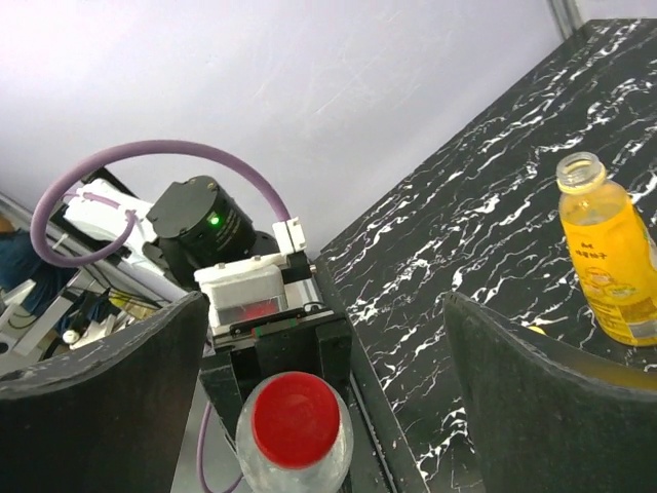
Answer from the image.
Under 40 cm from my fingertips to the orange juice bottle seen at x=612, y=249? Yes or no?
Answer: Yes.
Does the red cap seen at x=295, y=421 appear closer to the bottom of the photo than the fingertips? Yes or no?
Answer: Yes.
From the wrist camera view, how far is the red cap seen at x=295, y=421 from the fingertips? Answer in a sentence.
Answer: The distance from the fingertips to the red cap seen at x=295, y=421 is 43 mm.
